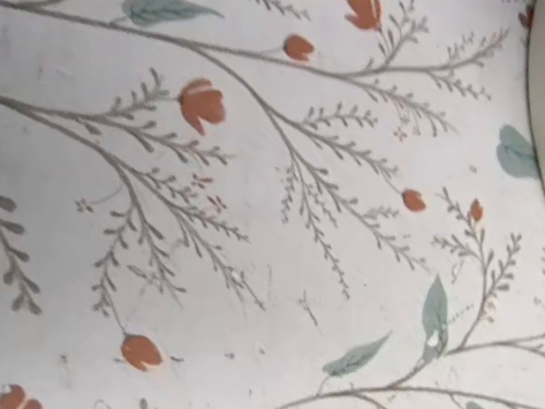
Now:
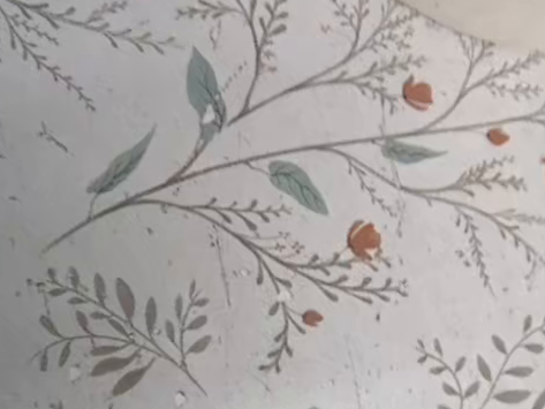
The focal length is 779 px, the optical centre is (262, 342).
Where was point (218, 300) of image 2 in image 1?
out of view
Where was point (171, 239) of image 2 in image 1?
out of view
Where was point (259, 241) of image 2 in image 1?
out of view
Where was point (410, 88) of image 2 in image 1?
out of view
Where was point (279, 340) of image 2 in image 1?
out of view
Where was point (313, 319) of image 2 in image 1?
out of view
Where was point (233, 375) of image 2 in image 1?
out of view
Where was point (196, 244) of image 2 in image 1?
out of view
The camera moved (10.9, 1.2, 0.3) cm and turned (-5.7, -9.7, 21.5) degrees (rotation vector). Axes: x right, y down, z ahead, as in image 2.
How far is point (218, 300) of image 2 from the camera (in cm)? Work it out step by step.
Same point in image 1: out of view, so can't triangulate
Depth by eye ≈ 23.8 cm
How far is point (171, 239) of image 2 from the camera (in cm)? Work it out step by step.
Same point in image 1: out of view, so can't triangulate
Depth by eye ≈ 23.8 cm
